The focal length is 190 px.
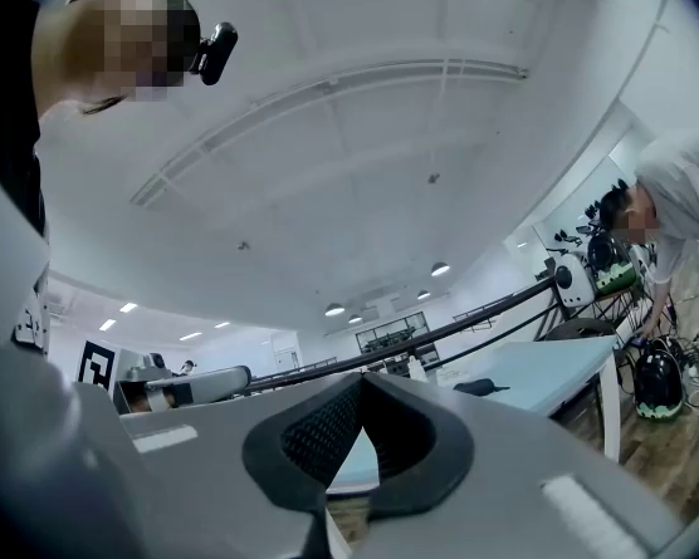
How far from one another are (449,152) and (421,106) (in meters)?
1.166

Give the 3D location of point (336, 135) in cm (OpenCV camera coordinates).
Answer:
(-20.5, -195.1, 221.0)

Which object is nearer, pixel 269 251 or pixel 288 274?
pixel 269 251

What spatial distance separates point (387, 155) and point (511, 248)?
145.56 inches

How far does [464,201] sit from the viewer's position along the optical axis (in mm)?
4132

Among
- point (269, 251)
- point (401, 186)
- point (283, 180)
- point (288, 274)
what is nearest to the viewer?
point (283, 180)

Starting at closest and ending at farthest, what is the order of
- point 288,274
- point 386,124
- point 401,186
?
point 386,124, point 401,186, point 288,274

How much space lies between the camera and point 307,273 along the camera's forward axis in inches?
202.96

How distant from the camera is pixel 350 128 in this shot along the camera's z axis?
2169 mm

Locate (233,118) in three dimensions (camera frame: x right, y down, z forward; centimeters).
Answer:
(-128.6, -172.1, 152.6)

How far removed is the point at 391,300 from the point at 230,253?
5.587 meters

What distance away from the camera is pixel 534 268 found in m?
3.807

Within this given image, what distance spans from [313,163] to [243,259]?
2482 mm

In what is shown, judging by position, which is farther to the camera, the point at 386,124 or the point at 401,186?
the point at 401,186

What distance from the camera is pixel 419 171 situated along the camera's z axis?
310.8 centimetres

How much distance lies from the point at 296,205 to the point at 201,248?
1878 millimetres

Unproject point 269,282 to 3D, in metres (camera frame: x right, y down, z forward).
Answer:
(-2.004, 0.065, 4.630)

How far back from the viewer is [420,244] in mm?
5375

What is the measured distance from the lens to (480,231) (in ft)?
13.287

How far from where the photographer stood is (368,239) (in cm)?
460.9

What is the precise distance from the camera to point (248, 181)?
8.000ft

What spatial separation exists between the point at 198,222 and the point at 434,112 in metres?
4.077
